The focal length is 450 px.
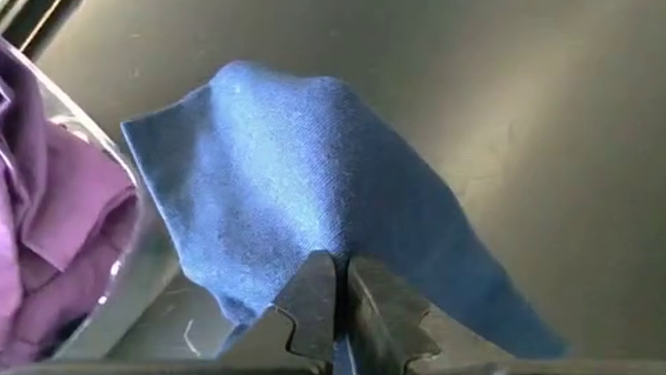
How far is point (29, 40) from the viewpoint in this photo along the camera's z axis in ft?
1.064

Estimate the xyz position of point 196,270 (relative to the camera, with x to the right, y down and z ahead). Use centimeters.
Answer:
(-4.1, 2.5, 13.1)

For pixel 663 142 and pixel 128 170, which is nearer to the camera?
pixel 128 170

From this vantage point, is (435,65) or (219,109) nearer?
(219,109)

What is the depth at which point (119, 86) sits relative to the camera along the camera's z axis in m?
0.314

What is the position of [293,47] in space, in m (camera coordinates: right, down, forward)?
(-0.029, -0.098, 0.314)

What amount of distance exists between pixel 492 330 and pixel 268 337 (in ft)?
0.329

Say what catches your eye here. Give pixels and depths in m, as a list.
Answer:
- navy towel (310, 178): 0.116 m

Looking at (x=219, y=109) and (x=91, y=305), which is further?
(x=91, y=305)

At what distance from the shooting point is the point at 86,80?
12.45 inches

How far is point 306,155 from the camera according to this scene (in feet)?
0.389

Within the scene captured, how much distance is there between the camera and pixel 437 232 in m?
0.134

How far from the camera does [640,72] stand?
0.298 metres

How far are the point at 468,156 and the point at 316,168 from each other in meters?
0.199

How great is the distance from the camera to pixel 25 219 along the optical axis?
215 millimetres

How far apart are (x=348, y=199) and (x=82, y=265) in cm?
18.4

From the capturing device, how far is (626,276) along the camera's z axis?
0.907 ft

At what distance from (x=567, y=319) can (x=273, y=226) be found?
0.746 feet
